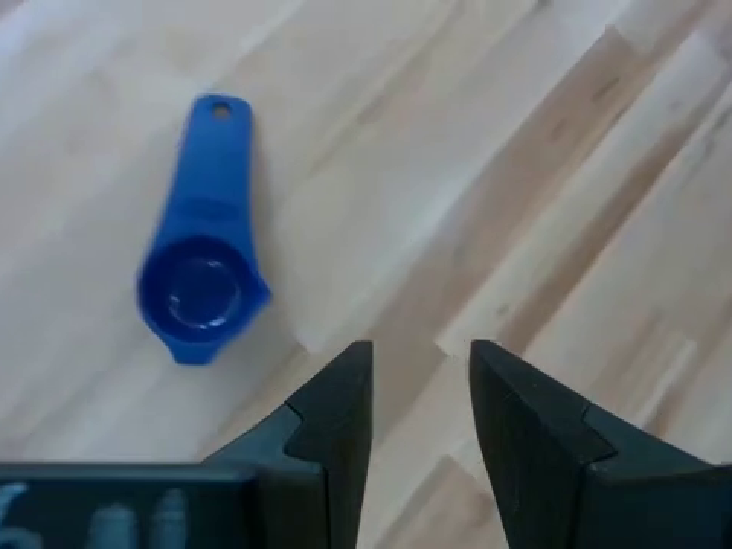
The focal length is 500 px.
Looking at the spot at pixel (x=709, y=214) and the spot at pixel (x=433, y=356), the camera sits closer to the spot at pixel (x=433, y=356).
Of the spot at pixel (x=661, y=287) and the spot at pixel (x=154, y=80), the one nearer the lens is the spot at pixel (x=154, y=80).
From the lens, the spot at pixel (x=301, y=151) is about 26.5 cm away.
The distance between the lens and the spot at pixel (x=403, y=449) is 26.1 cm.
